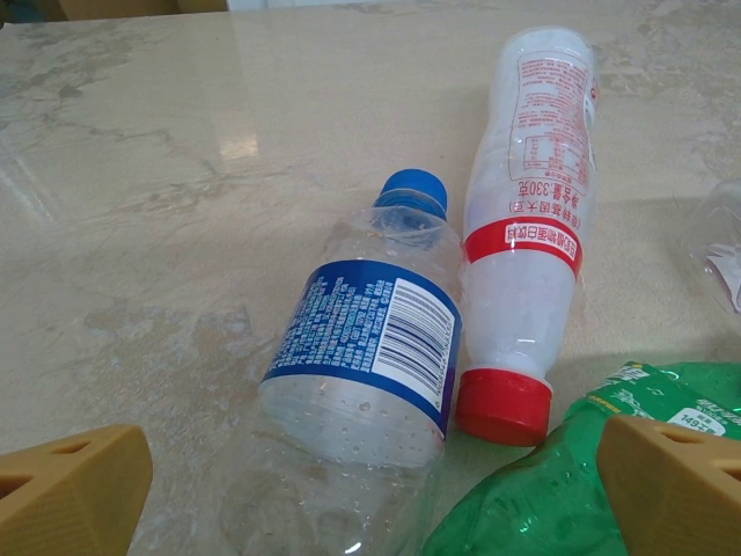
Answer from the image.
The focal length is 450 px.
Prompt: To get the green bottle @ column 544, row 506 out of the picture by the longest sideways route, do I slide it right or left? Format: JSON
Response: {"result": "left"}

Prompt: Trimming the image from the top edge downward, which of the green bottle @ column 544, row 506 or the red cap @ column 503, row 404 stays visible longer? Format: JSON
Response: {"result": "the green bottle"}

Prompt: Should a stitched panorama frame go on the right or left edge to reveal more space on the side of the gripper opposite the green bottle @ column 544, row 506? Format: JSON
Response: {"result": "left"}

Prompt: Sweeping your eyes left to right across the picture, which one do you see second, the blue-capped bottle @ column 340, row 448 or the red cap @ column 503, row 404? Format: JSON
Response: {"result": "the red cap"}

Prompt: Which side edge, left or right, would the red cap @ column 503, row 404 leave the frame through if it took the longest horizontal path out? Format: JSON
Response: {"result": "left"}

